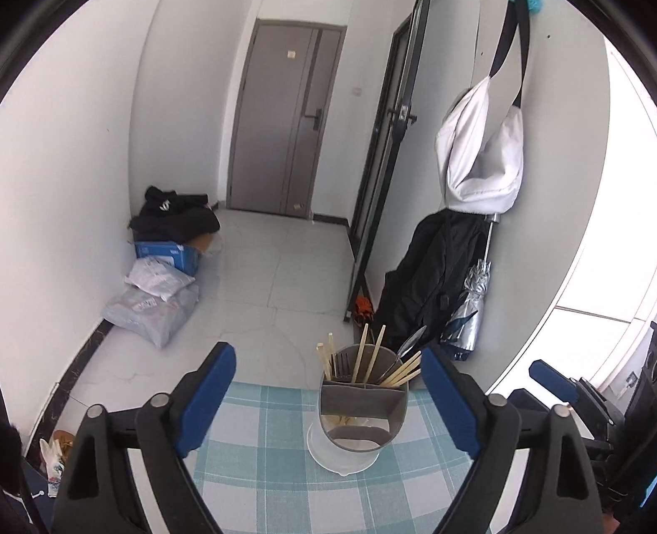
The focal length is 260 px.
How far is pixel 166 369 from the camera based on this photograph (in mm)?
791

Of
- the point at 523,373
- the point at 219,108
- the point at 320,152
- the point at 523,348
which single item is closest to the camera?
the point at 523,348

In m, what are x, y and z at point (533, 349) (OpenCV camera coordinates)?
(0.411, 0.157, 0.372)

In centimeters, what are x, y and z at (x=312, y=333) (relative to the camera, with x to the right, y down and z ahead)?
(-7.6, 30.8, 117.2)

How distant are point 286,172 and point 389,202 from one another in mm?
1424

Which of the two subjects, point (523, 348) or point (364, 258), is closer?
point (523, 348)

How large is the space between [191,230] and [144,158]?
0.502 metres

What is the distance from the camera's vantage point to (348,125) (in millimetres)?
2129

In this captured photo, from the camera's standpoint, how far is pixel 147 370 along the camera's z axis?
0.756 metres

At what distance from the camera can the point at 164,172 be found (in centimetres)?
125.5

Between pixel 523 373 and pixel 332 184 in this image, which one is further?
pixel 332 184

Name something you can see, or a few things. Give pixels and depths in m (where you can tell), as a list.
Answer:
- box (182,258): 1.135 m
- black jacket (427,278): 0.514 m
- metal spoon (404,350)
- teal checked tablecloth (260,463): 0.285 m

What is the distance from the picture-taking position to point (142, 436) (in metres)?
0.049

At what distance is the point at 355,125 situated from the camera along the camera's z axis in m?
2.125

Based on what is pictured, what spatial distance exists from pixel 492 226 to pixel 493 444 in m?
0.556

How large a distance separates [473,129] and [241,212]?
235.5 cm

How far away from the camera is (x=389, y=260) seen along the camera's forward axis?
1.188m

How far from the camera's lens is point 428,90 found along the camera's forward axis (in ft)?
2.797
